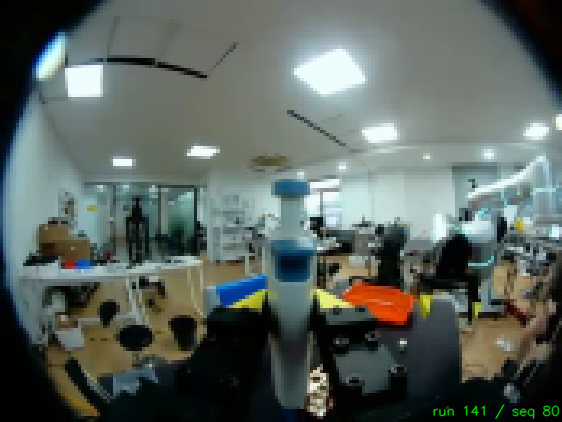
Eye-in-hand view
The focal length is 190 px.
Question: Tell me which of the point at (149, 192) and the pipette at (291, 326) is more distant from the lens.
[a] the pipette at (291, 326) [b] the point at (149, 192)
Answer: [b]

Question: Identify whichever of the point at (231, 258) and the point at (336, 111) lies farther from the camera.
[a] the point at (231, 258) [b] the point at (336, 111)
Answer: [a]

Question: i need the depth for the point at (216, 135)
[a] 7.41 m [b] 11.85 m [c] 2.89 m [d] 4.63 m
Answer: [c]

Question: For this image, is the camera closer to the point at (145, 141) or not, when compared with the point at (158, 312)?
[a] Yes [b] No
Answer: [b]

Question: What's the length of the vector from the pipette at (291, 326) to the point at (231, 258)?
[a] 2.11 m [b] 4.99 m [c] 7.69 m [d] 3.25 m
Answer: [b]

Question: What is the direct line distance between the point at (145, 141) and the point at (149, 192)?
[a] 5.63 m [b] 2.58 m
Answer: [b]

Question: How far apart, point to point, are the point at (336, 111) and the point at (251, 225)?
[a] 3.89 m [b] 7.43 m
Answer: [a]

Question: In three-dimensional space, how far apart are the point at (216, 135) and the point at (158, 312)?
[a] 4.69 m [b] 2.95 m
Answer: [b]

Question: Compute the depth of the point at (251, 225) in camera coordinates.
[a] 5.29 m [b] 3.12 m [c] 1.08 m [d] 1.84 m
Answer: [a]

